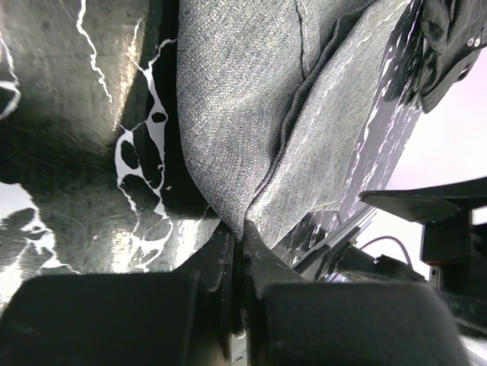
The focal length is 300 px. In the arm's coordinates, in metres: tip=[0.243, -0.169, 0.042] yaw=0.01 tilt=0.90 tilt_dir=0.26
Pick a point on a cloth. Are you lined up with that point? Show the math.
Cloth: pixel (257, 87)
Going straight down, the gripper lands at: (193, 195)
Offset right in the picture ≈ 0.042 m
Offset up in the picture ≈ 0.053 m
Picture right, in the arm's axes = (cos(yaw), sin(yaw)) = (cos(0.01), sin(0.01)) = (1.000, 0.010)
Picture up, in the arm's axes = (-sin(yaw), cos(yaw)) = (-0.010, 1.000)
Move = offset right × picture right + offset up × picture up = 0.042 × (1.000, 0.010) + 0.053 × (-0.010, 1.000) = (0.041, 0.053) m
Goal = tip + move = (0.243, -0.169) + (0.041, 0.053) = (0.284, -0.116) m
Length of the move = √(0.041² + 0.053²) = 0.067 m
Lined up (within 0.02 m)? 0.067 ≥ 0.02, so no
